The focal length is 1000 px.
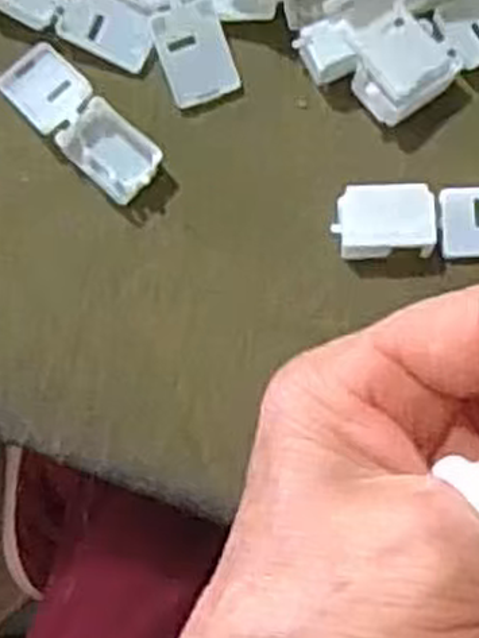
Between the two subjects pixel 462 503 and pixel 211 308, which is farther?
pixel 211 308

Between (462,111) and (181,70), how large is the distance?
0.263 feet

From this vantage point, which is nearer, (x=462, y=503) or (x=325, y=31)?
(x=462, y=503)

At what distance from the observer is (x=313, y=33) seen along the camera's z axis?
271 millimetres

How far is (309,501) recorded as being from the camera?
0.627 feet

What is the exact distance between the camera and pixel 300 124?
0.284 metres

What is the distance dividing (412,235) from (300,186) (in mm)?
36

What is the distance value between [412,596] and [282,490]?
0.112ft

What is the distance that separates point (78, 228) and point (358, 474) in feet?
0.399

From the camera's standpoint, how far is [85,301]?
10.85 inches

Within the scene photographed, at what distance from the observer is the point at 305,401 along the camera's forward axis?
0.203 metres

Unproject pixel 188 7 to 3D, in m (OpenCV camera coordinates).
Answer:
(-0.015, -0.088, 0.280)

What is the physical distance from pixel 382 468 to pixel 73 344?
0.357 ft

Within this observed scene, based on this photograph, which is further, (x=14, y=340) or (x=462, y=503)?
(x=14, y=340)

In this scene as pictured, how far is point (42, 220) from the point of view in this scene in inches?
11.08

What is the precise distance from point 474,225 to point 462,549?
0.119m

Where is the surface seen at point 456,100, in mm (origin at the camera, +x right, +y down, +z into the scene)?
(61, -62, 282)

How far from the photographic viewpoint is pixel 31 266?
0.279m

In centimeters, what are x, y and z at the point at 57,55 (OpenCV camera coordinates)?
(-5.3, -7.7, 28.6)

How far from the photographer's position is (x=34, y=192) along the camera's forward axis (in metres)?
0.283

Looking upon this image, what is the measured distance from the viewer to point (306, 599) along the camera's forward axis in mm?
180
